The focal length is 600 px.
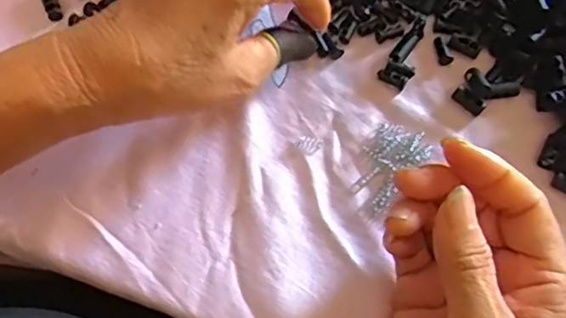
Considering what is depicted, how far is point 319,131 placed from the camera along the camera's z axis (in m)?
0.332

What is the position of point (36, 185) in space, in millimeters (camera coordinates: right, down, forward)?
(-134, 15, 326)

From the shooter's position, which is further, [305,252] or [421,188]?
[305,252]

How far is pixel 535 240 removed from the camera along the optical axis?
24.9 cm

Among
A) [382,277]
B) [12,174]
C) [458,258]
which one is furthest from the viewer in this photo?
[12,174]

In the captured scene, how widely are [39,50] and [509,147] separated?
0.242 metres

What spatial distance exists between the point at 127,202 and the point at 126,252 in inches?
1.07

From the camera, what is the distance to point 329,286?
29.8cm

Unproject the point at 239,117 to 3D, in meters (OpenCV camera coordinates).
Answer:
(-0.024, -0.023, 0.333)

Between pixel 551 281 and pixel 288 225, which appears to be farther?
pixel 288 225

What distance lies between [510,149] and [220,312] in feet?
0.580

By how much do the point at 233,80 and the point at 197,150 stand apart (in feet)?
0.193

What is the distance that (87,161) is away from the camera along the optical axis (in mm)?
331

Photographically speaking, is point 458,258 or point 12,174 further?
point 12,174

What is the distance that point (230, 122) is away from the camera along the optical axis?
0.333 metres

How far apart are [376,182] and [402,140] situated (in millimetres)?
28

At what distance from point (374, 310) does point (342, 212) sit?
0.171 feet

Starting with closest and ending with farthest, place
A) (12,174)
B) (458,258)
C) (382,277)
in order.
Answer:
(458,258), (382,277), (12,174)

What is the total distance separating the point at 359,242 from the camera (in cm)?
30.6

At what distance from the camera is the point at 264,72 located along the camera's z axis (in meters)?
0.302

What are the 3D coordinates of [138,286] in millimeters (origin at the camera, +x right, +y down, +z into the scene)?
(-73, 65, 305)

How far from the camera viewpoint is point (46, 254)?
1.027 feet

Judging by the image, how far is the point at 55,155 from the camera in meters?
0.335
